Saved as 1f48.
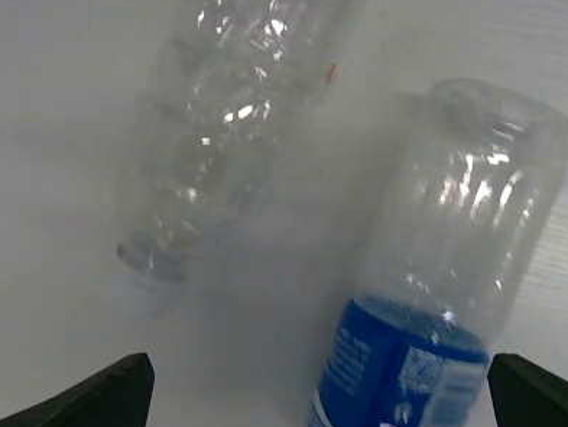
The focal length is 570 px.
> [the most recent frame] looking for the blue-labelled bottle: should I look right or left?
right
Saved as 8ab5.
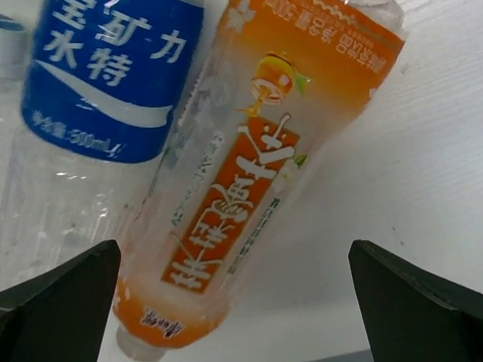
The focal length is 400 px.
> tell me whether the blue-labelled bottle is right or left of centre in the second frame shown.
left
